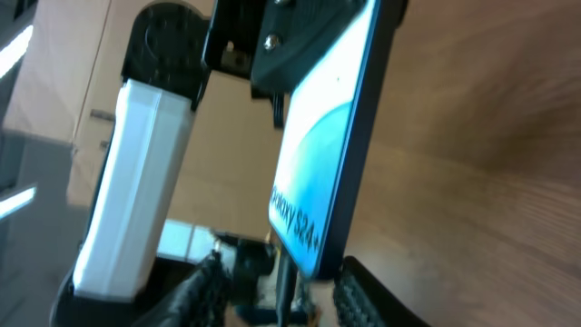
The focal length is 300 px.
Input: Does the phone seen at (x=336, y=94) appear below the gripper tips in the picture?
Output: No.
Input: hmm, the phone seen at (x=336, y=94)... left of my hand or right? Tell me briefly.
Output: Going by the photo, right.
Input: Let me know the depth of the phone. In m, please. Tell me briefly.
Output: Looks like 0.100 m.
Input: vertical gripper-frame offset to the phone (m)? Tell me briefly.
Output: Looks like 0.050 m up.
